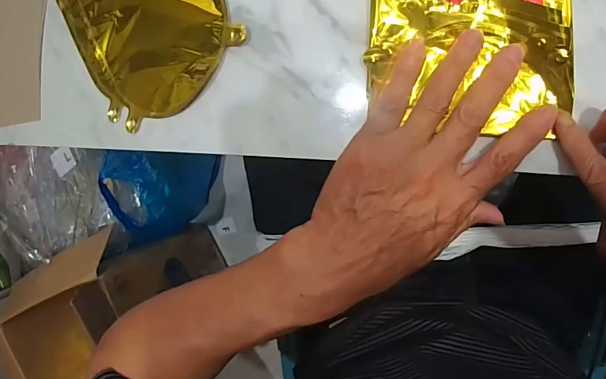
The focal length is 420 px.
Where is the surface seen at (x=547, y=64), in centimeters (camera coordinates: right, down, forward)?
(14.8, -7.8, 22.0)

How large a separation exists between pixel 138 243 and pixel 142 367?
0.554m

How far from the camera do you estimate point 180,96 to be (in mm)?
293

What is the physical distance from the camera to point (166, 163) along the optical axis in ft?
2.442

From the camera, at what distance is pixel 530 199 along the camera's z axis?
1.565 ft

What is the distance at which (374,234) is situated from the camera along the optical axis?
0.798ft

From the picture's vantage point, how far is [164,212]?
2.474ft

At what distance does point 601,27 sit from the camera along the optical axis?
0.211 m

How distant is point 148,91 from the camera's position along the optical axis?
0.302m

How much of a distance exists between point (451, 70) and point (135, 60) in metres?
0.235

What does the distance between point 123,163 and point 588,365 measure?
0.834 metres

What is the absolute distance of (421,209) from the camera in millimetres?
236

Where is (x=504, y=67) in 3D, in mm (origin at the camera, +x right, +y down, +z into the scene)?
(120, -75, 227)

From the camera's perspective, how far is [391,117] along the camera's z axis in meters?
0.242

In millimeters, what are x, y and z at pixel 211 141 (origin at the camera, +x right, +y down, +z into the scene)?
(-66, -33, 295)
